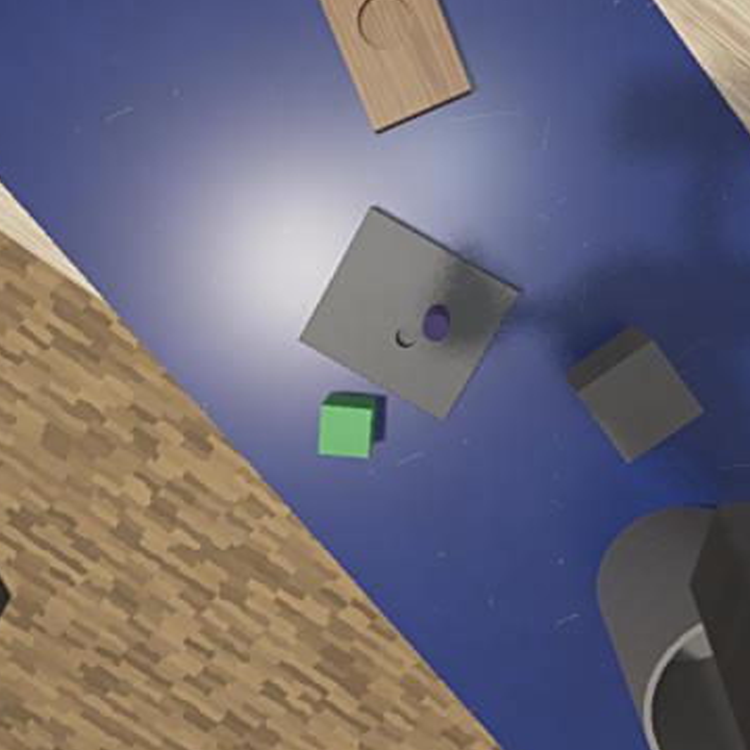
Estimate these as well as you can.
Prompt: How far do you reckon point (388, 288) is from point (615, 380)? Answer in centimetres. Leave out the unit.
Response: 11.8

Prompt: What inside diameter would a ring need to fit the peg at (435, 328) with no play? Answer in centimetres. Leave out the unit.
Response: 1.2

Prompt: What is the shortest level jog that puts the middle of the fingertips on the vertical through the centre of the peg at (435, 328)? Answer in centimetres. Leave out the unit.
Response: 0.8

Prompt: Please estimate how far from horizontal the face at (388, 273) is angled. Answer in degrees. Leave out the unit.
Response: 0

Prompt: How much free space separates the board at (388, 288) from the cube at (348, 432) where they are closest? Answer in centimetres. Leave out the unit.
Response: 0.8

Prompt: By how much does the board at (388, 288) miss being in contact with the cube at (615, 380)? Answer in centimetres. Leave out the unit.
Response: 4.2

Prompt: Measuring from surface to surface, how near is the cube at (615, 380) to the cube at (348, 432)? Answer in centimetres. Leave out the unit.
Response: 9.7

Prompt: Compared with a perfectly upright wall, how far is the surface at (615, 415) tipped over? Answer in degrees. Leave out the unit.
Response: 90

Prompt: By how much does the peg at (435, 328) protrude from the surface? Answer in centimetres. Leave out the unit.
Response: 3.8

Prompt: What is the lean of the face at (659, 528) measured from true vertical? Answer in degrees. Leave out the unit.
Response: 0

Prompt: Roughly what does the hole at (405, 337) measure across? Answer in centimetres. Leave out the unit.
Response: 1.0

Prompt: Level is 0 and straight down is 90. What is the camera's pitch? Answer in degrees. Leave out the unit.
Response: 76

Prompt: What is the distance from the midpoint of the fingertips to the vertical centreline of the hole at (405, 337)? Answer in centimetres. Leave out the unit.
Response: 2.0

